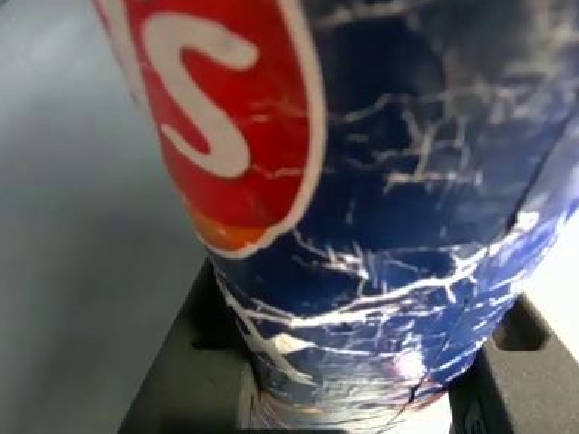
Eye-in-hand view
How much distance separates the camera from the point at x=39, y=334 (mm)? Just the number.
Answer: 188
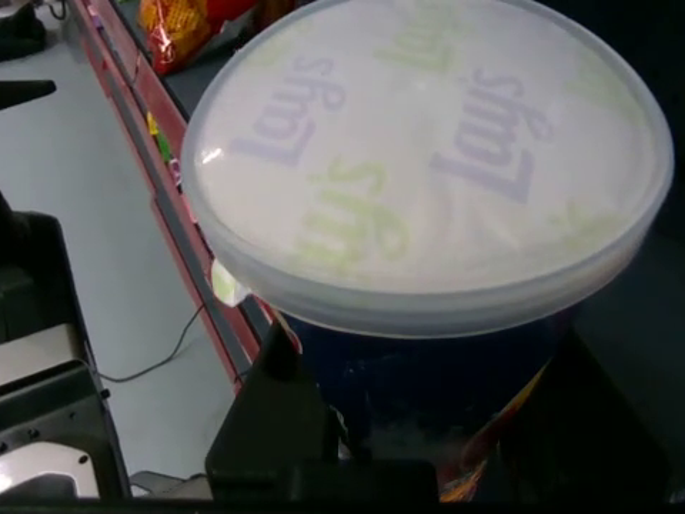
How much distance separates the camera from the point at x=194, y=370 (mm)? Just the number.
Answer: 1244
